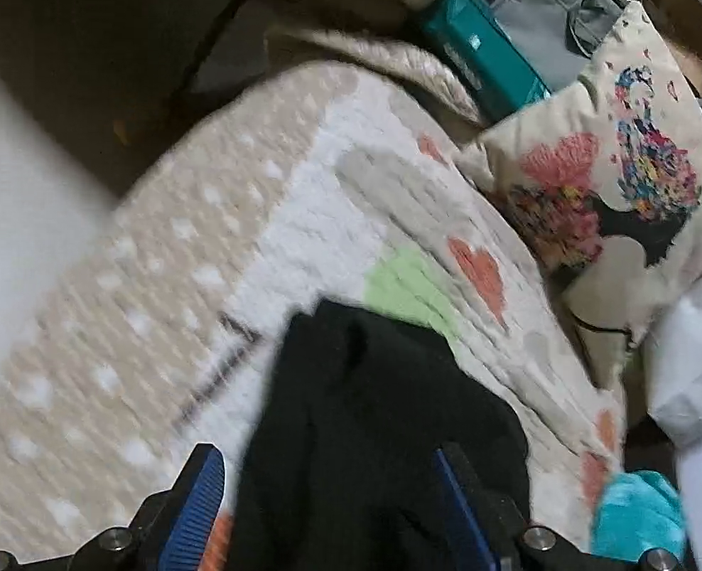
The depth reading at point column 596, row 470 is 18.1 inches.
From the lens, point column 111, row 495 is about 5.4 inches away.
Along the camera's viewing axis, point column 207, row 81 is 23.7 inches out.
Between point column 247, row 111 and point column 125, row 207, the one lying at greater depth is point column 247, row 111.
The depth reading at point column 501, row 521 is 3.1 inches.
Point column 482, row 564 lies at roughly 2.7 inches from the camera.
